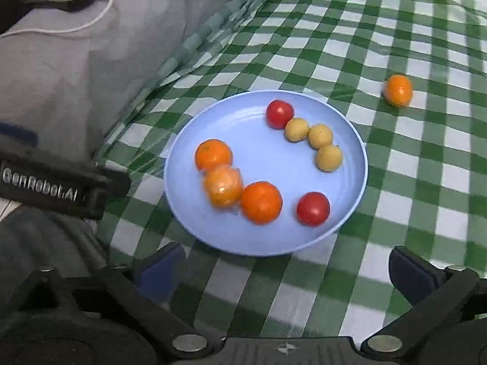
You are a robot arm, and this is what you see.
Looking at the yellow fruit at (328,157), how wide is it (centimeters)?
2.7 centimeters
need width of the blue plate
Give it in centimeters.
19.6 centimeters
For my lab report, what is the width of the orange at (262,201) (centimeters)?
3.7 centimeters
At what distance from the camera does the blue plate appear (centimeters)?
35.1 centimeters
